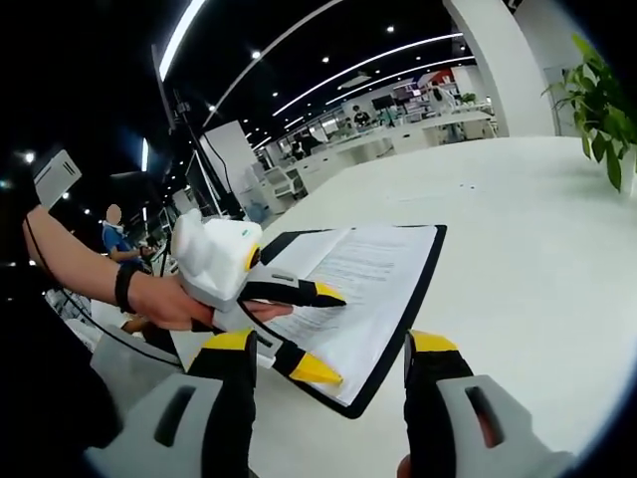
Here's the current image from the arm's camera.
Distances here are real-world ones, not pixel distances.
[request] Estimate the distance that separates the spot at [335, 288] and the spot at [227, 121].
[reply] 558.0 cm.
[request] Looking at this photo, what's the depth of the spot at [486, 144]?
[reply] 60.7 cm.
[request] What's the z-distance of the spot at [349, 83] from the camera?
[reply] 480.3 cm.
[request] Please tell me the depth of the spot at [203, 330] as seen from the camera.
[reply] 19.1 cm.
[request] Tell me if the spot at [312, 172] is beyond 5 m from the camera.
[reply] No.
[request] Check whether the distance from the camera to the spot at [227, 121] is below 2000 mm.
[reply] No.
